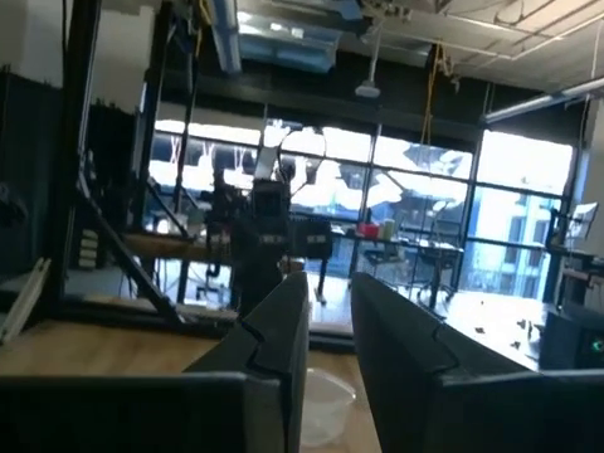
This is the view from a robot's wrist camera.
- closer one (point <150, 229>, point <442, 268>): Point <150, 229>
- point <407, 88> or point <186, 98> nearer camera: Point <186, 98>
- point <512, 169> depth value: 16 ft
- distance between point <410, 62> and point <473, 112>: 3 ft
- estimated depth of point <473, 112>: 16 ft
